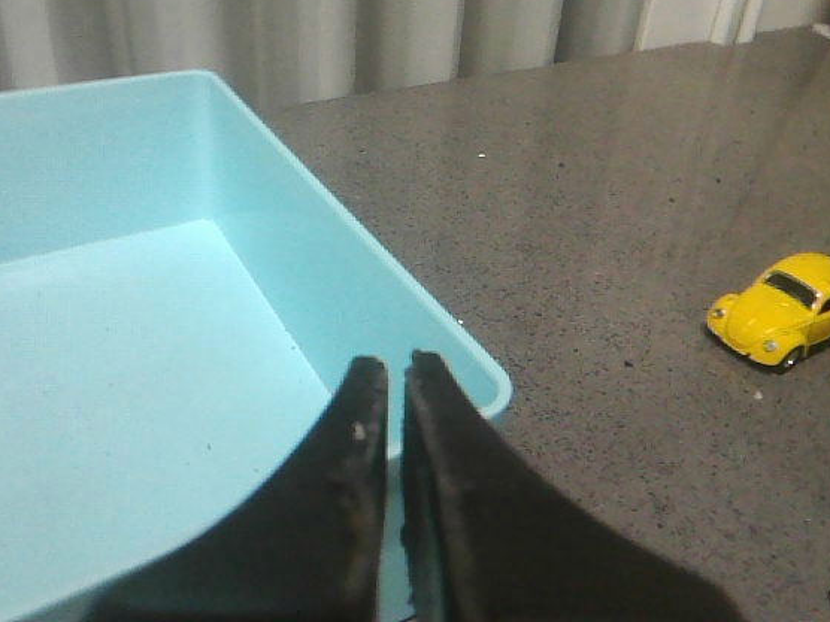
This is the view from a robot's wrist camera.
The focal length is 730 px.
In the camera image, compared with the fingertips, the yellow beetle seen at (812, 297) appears higher.
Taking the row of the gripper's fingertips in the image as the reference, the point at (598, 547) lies below it.
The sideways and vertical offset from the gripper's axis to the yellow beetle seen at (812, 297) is 22.7 cm to the right and 9.8 cm down.
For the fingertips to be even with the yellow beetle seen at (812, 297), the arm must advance 25.8 cm.
